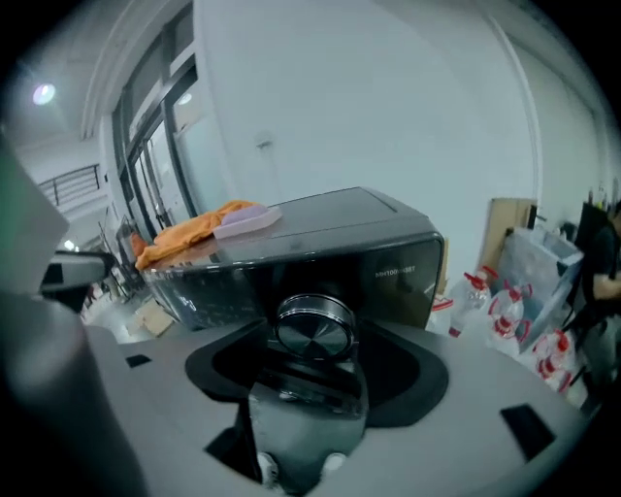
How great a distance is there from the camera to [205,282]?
0.132m

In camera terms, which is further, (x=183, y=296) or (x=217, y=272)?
(x=183, y=296)

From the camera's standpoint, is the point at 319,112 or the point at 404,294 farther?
the point at 319,112

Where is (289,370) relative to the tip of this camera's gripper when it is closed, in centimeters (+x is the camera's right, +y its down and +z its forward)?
(-2.1, 12.8, 7.1)

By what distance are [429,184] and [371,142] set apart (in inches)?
15.47

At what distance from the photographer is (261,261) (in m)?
0.108

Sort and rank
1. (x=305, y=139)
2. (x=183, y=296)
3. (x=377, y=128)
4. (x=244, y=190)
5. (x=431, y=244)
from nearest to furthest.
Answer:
(x=431, y=244), (x=183, y=296), (x=377, y=128), (x=305, y=139), (x=244, y=190)

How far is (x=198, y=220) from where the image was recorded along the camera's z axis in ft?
0.959

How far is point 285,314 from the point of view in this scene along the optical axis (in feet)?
0.316

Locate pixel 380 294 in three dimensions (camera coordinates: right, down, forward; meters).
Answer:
(0.053, 0.035, 0.100)

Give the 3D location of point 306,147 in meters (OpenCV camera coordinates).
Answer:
(-0.015, -0.551, 0.712)

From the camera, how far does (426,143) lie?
540 millimetres

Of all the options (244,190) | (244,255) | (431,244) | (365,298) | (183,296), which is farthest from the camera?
(244,190)

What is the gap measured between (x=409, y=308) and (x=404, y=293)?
0.019 meters

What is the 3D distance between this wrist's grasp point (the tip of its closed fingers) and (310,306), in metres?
0.019

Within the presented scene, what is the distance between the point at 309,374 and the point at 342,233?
20.5cm

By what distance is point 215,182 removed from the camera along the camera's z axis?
1.275 metres

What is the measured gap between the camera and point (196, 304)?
156mm

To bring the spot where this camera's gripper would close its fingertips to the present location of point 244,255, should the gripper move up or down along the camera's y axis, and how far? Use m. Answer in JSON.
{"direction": "up", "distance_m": 0.045}

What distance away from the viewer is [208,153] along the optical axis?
1148mm

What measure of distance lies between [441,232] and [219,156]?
5.034 feet

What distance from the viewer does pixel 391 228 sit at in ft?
0.337

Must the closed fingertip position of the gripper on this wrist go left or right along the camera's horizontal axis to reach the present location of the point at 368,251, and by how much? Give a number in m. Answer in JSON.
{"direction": "right", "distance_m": 0.045}

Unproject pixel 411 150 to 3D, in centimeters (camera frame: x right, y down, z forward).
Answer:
(53.2, -50.0, 58.3)

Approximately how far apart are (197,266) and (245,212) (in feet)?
0.451

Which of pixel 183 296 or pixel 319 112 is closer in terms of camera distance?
pixel 183 296

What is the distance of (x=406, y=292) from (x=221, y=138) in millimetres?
1214
